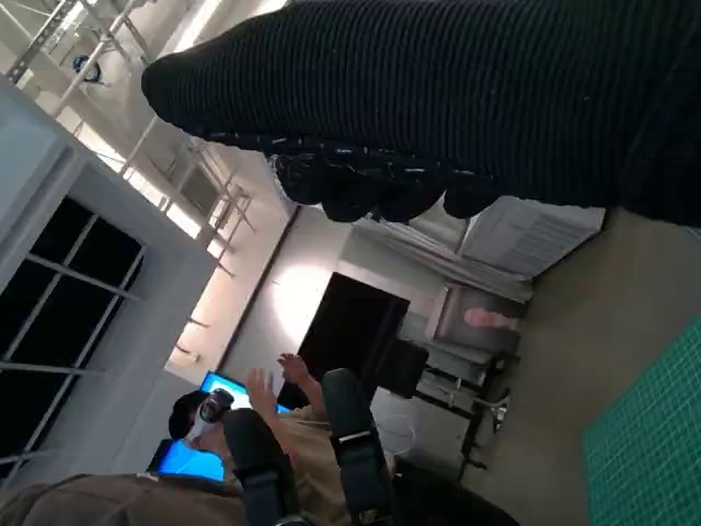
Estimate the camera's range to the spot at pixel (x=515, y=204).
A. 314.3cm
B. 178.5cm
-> A. 314.3cm
